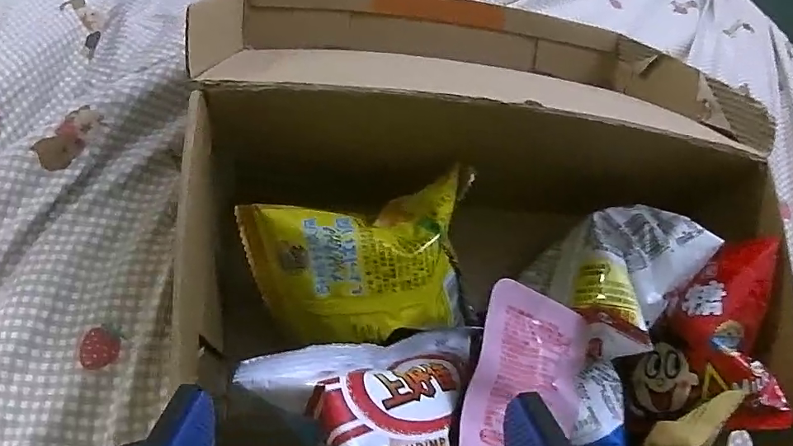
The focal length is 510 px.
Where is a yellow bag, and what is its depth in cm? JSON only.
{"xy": [333, 275], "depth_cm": 19.3}
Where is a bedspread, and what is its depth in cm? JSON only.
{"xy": [3, 219], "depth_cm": 25.5}
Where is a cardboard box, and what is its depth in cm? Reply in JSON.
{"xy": [333, 96], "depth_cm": 17.0}
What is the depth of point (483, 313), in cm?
25.7
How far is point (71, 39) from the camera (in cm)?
33.6
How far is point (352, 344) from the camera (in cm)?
19.9
